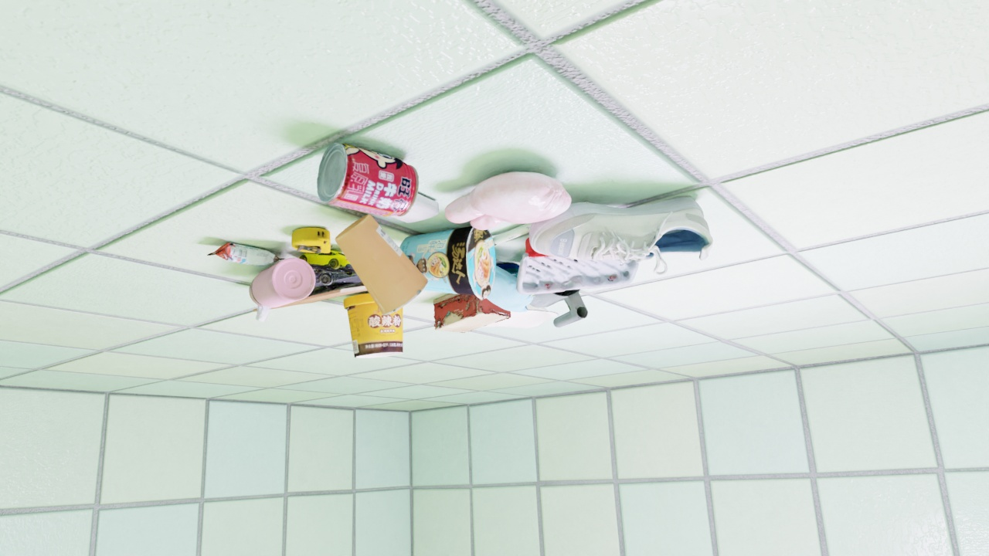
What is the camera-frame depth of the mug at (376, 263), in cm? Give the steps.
Edge pixels: (352, 223), (410, 301)
True size parallel to the image plane ≈ 13.1 cm
Size in pixels = √((410 - 352)² + (301 - 223)²) = 97 px
Focal length ≈ 710 px
Distance = focal length · true size / size in pixels = 710 · 13.1 / 97 = 95.9 cm
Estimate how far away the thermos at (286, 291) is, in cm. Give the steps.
Edge pixels: (252, 299), (312, 267)
True size parallel to the image plane ≈ 10.9 cm
Size in pixels = √((312 - 252)² + (299 - 267)²) = 68 px
Distance = focal length · true size / size in pixels = 710 · 10.9 / 68 = 113.8 cm
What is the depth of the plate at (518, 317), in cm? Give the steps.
Edge pixels: (488, 324), (556, 314)
True size parallel to the image plane ≈ 14.8 cm
Size in pixels = √((556 - 488)² + (324 - 314)²) = 69 px
Distance = focal length · true size / size in pixels = 710 · 14.8 / 69 = 152.3 cm
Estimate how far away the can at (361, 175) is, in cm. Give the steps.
Edge pixels: (319, 167), (417, 193)
True size parallel to the image plane ≈ 11.1 cm
Size in pixels = √((417 - 319)² + (193 - 167)²) = 101 px
Distance = focal length · true size / size in pixels = 710 · 11.1 / 101 = 78.0 cm
